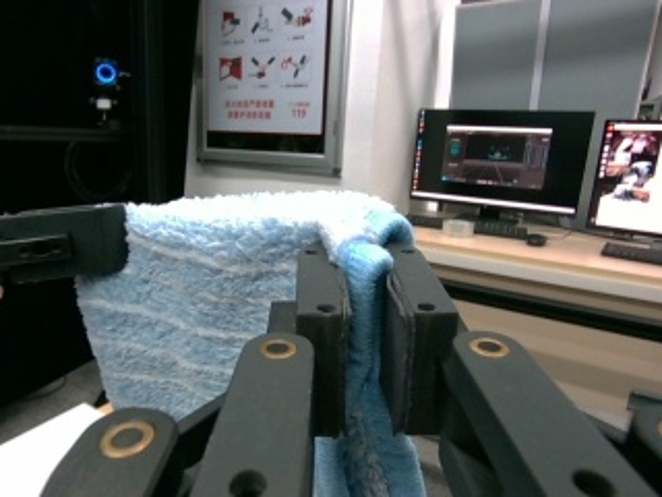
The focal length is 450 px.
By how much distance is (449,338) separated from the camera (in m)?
0.08

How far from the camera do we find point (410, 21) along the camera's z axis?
5.207ft

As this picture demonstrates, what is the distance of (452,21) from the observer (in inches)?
74.40

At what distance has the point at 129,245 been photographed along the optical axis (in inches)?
6.52

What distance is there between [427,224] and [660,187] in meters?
0.73

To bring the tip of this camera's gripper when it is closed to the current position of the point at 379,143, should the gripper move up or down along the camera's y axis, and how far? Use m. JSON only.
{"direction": "up", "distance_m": 0.358}

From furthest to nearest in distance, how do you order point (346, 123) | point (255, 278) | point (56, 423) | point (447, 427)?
point (346, 123), point (56, 423), point (255, 278), point (447, 427)

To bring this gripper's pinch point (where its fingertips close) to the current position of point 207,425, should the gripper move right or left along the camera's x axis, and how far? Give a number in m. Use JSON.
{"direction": "left", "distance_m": 0.023}

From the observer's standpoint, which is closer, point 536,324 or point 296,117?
point 536,324

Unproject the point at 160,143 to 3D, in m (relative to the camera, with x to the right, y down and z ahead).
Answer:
(-0.588, -0.360, 1.525)

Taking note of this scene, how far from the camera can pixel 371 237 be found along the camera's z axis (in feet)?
0.34

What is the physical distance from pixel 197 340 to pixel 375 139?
140.8 centimetres

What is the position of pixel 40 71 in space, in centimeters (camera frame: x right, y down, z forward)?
(-85.4, -52.0, 128.1)

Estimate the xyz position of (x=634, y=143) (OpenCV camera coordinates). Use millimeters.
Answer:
(961, -332, 1452)

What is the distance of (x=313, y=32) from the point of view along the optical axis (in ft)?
4.80

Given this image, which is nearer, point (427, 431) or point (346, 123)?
point (427, 431)

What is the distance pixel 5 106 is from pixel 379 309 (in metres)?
1.51

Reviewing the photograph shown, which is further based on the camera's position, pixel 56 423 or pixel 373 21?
pixel 373 21

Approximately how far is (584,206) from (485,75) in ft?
2.23

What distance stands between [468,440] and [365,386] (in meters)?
0.02

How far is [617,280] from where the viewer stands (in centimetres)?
121.2

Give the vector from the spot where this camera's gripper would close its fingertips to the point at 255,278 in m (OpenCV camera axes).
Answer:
(-0.027, 0.002, 0.017)

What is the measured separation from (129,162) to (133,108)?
19.6cm

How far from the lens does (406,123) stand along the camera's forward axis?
1.71 m

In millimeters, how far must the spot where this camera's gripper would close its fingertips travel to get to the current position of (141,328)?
89

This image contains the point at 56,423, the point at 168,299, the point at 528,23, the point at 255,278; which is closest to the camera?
the point at 255,278

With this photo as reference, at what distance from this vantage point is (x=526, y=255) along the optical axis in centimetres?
136.0
